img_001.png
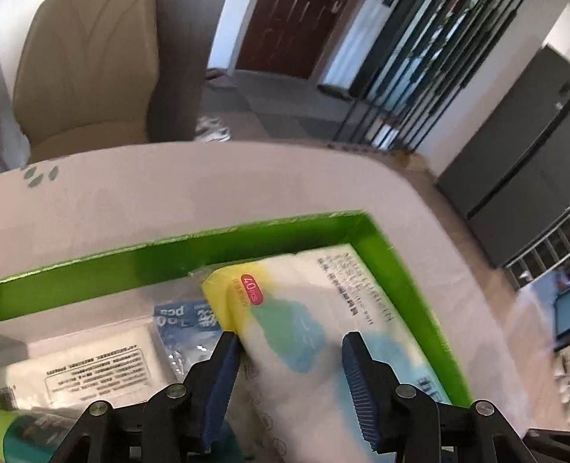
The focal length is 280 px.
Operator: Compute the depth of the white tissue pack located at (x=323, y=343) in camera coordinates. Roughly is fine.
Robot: 12 centimetres or so.
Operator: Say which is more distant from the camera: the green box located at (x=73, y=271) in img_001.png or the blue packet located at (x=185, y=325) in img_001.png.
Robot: The blue packet is more distant.
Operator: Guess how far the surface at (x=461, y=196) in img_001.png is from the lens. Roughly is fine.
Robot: It's roughly 185 centimetres from the lens.
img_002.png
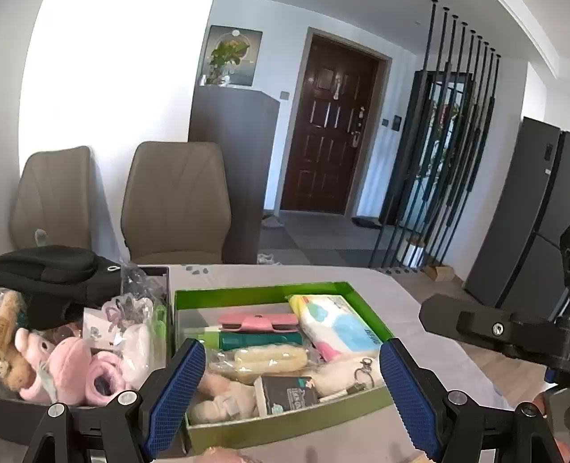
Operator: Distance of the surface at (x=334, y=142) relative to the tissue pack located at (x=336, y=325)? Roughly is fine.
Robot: That's roughly 266 centimetres.
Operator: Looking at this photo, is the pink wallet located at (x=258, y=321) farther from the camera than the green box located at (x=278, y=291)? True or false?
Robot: False
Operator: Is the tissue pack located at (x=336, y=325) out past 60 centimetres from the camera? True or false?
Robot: False
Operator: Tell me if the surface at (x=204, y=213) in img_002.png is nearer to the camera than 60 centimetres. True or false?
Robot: False
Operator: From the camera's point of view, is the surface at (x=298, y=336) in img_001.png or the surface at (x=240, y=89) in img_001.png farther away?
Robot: The surface at (x=240, y=89) in img_001.png is the farther one.
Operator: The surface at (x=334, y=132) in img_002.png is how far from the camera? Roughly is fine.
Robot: Approximately 270 centimetres.
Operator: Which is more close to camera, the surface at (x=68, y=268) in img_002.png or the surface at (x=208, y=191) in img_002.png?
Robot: The surface at (x=68, y=268) in img_002.png is nearer.
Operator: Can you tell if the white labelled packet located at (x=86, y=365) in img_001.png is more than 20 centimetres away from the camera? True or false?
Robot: False
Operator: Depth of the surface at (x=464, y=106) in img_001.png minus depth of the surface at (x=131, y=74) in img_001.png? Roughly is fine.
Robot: 112 centimetres, approximately.
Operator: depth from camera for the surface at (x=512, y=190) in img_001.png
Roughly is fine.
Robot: I'd say 145 centimetres.
